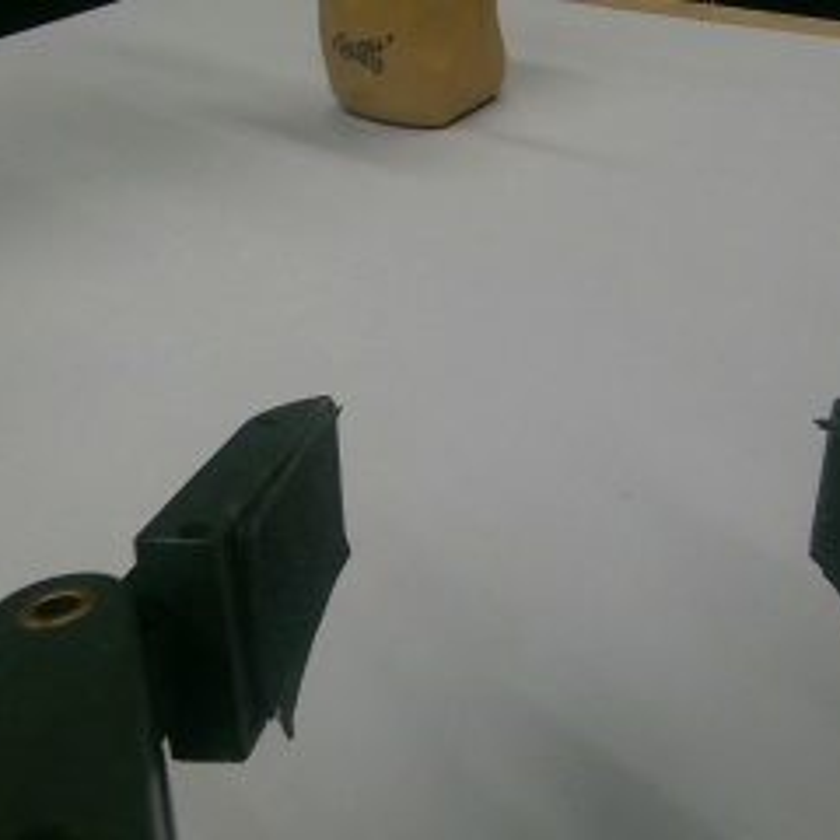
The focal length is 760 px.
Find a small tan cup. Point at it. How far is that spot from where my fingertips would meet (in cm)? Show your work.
Where the fingertips would meet: at (573, 464), depth ≈ 11.2 cm
Small tan cup: at (411, 57), depth ≈ 31.6 cm
Ahead = object depth - fingertip depth = 31.6 - 11.2 = 20.4 cm
Right of the fingertips ≈ -5.1 cm
Down from the fingertips ≈ -15.7 cm
Straight-line distance = √(ahead² + right² + down²) = √(20.4² + (-5.1)² + (-15.7)²) = 26.2 cm
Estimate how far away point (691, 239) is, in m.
0.255
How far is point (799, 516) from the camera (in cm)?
16.7
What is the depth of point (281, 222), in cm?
28.5
